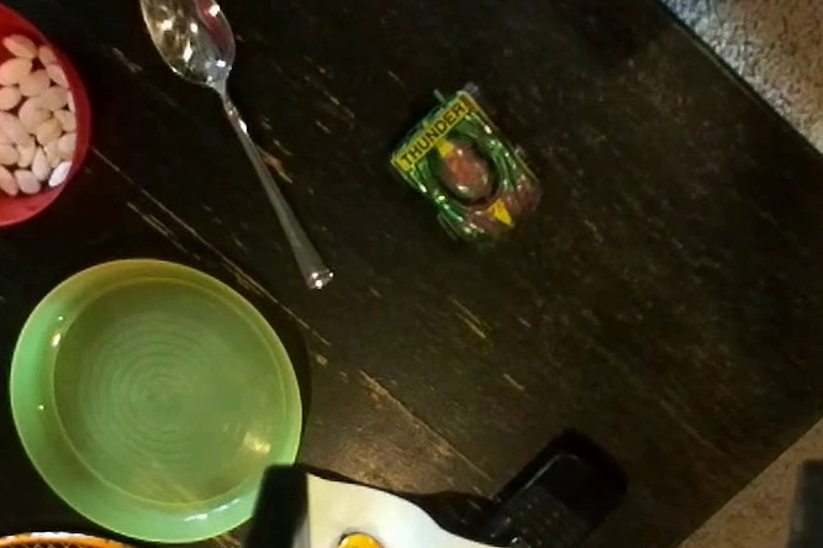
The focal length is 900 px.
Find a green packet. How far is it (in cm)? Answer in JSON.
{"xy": [458, 162], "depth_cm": 47.1}
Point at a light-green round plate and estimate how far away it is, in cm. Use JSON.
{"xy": [157, 399], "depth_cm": 58.2}
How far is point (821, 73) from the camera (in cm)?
85.7
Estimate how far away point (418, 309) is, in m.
0.549
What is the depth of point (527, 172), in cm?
48.8
